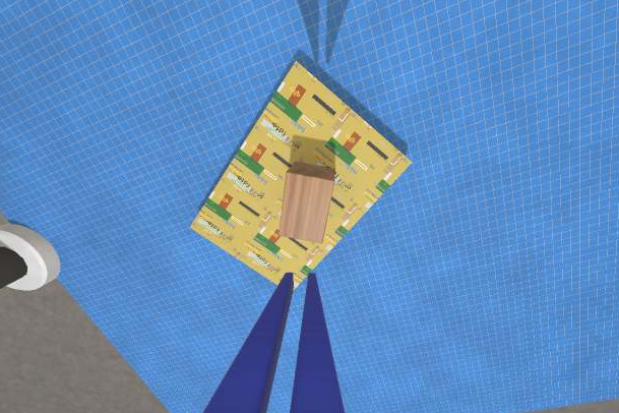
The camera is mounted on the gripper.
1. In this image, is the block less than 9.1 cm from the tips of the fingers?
no
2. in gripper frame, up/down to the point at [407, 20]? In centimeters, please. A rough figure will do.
14 up
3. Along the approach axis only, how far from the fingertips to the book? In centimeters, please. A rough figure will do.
17
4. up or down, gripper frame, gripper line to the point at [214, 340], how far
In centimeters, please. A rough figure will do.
25 down
